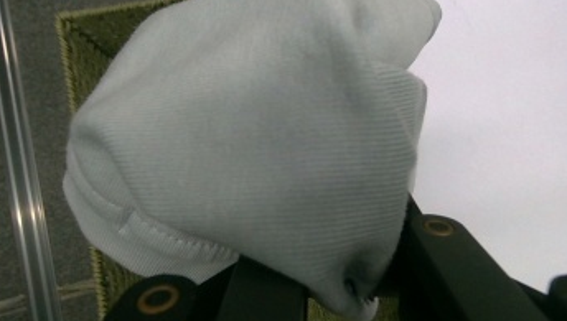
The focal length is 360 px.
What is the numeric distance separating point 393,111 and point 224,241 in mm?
42

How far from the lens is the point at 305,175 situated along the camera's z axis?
67 millimetres

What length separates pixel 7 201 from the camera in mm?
1141

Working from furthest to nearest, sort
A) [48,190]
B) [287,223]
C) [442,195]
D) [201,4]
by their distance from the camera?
1. [48,190]
2. [442,195]
3. [201,4]
4. [287,223]

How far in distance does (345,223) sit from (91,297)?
1263 mm

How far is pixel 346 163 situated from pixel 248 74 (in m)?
0.03

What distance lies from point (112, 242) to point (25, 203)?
4.210ft

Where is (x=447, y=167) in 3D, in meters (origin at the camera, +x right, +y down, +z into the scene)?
(0.192, 0.008, 0.410)

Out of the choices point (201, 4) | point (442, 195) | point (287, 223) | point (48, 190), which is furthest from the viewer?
point (48, 190)

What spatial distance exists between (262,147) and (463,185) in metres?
0.40

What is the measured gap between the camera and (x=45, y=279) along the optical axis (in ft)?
3.62

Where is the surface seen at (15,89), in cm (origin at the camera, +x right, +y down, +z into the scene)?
(-84.3, -22.4, 114.9)

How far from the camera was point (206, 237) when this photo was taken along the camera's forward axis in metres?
0.08

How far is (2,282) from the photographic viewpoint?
44.45 inches

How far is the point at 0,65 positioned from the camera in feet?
3.80

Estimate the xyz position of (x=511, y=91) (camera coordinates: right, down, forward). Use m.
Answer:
(0.273, -0.083, 0.412)

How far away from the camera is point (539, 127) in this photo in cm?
40.7

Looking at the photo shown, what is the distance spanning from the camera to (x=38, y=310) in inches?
43.15

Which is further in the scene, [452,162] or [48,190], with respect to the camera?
[48,190]

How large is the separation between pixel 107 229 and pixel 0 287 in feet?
4.50

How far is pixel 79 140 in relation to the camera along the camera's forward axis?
0.08m

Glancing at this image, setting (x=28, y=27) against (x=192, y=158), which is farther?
(x=28, y=27)

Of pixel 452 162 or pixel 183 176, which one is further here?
pixel 452 162
